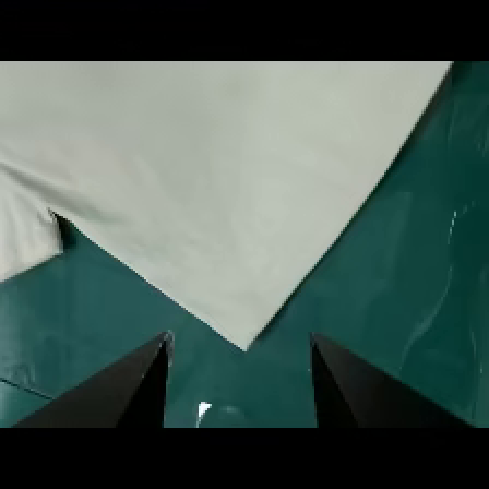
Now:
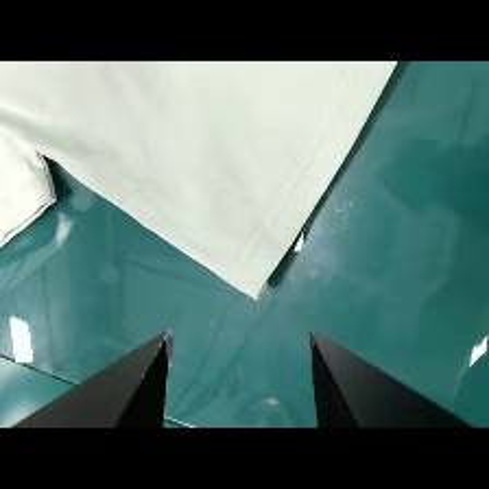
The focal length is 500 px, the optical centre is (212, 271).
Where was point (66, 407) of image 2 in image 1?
on the gripper
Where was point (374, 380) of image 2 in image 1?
on the gripper
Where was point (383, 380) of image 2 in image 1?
on the gripper
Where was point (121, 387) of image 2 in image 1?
on the gripper
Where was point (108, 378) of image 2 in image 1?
on the gripper
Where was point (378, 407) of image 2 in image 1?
on the gripper
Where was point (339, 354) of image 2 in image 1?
on the gripper
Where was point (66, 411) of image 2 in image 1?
on the gripper
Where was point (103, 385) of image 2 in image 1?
on the gripper
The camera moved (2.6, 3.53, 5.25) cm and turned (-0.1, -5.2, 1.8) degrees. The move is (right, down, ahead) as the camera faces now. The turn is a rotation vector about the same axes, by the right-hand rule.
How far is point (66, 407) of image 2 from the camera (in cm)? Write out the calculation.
Match in image 1: it moves with the camera, so can't triangulate
Estimated depth ≈ 11.0 cm
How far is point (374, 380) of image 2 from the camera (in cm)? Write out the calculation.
Match in image 1: it moves with the camera, so can't triangulate
Estimated depth ≈ 13.1 cm
